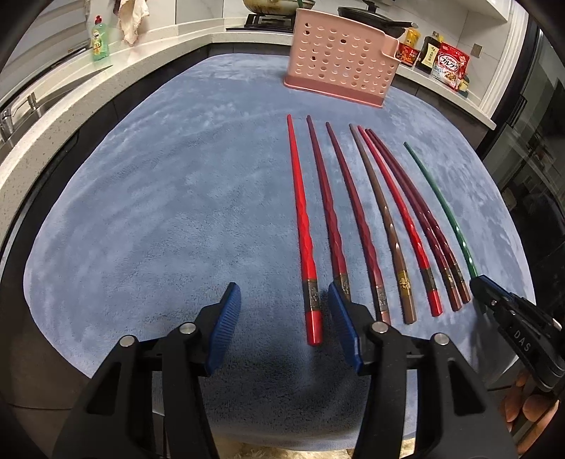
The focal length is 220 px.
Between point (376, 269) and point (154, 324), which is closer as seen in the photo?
point (154, 324)

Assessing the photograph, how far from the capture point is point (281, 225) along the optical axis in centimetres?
15.3

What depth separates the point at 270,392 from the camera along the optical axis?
0.094m

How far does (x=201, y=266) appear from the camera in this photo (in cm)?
12.9

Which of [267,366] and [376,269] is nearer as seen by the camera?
[267,366]

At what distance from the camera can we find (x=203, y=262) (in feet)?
0.427

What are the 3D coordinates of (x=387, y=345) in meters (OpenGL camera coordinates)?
(0.038, -0.042, -0.064)

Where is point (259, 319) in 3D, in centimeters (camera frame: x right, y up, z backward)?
(-1.4, -5.2, -11.7)

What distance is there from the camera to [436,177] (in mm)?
229

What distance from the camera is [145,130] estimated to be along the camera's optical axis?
0.659 feet

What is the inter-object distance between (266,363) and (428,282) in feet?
0.438

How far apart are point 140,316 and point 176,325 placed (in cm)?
2.5

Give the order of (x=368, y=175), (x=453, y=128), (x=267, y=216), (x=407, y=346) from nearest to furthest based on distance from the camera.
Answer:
(x=407, y=346), (x=267, y=216), (x=368, y=175), (x=453, y=128)

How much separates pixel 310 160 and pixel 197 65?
0.406 metres

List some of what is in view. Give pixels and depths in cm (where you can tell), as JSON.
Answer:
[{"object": "bright red chopstick", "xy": [304, 226], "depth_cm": 15.3}, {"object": "dish soap bottle", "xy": [100, 37]}, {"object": "green chopstick", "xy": [443, 204], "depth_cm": 20.2}]

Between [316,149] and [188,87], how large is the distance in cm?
25.5

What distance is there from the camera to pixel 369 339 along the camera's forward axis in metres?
0.071

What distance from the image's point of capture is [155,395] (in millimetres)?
80
